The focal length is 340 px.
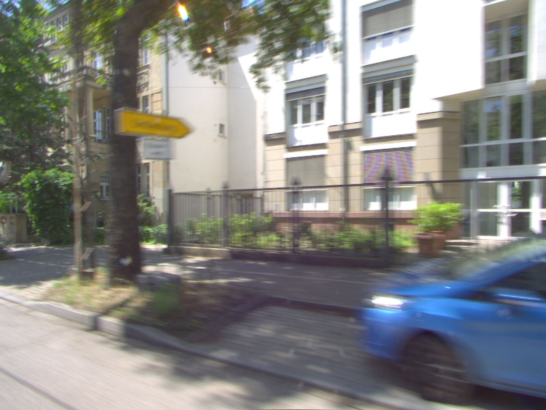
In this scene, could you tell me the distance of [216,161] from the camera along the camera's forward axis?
24658 mm

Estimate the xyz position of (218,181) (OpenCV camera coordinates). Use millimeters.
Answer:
(-3912, -1618, 24780)

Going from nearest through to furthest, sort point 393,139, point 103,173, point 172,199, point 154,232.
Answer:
point 172,199 < point 393,139 < point 154,232 < point 103,173

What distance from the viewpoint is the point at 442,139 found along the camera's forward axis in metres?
12.4

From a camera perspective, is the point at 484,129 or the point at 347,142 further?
the point at 347,142

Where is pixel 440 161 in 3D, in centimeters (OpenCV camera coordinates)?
(635, -157, 1236)

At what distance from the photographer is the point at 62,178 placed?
1564 cm

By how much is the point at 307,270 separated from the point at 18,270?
7873 millimetres

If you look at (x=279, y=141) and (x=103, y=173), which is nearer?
(x=279, y=141)

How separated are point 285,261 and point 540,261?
22.8 feet

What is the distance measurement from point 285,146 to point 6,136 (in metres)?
13.0

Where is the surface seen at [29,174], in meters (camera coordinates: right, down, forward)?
(-10.57, -1.28, 15.36)

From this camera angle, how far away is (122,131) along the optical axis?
5.12 metres

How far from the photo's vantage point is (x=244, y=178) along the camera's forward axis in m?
24.9

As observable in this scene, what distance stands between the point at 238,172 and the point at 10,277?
57.5ft

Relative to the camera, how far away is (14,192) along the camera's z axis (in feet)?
66.2

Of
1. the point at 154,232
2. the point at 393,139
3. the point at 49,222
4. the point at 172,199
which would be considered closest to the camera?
the point at 172,199

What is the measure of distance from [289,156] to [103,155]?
1182cm

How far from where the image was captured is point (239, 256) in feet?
32.6

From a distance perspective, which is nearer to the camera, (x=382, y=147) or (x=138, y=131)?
(x=138, y=131)

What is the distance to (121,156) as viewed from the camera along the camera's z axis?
5.97 m

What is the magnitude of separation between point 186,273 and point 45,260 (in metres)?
5.81

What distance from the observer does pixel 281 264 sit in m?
8.74
